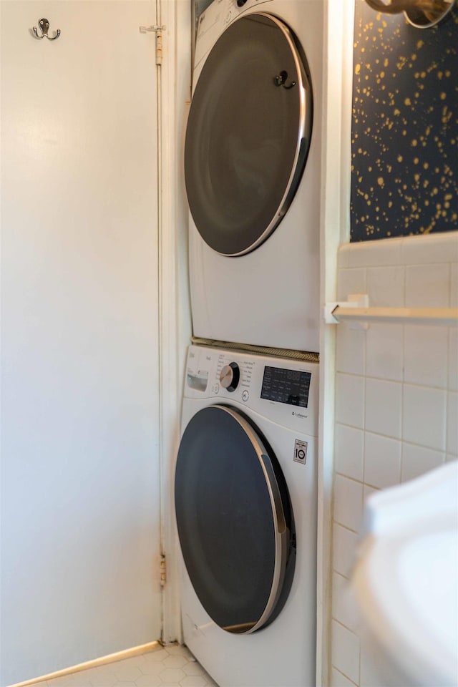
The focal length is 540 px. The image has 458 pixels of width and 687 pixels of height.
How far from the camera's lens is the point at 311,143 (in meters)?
1.14

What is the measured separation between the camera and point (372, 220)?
3.34 ft

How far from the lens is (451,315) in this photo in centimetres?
76

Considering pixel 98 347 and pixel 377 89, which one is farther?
pixel 98 347

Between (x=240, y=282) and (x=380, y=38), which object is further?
(x=240, y=282)

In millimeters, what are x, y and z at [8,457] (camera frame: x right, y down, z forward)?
(-635, 328, 1549)

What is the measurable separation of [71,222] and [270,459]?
2.98 ft

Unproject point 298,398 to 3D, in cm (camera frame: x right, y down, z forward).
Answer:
(15, 12, 119)

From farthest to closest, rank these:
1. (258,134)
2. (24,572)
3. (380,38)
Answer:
(24,572), (258,134), (380,38)

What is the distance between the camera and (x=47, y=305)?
1.58 metres

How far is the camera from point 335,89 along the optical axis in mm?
1057

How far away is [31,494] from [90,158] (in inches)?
39.6

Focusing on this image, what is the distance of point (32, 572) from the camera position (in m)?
1.59

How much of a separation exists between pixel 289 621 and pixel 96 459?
0.75 m

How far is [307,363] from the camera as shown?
1.18m

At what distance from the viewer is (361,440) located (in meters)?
1.04

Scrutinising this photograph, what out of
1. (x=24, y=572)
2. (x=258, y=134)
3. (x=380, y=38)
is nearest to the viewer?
(x=380, y=38)

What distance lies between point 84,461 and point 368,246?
1091 millimetres

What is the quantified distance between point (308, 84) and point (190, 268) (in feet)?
2.29

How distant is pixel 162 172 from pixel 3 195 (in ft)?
1.57

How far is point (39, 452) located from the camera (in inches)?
62.5

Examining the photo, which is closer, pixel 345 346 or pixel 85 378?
pixel 345 346

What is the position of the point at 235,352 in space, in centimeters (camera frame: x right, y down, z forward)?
(2, 2, 146)
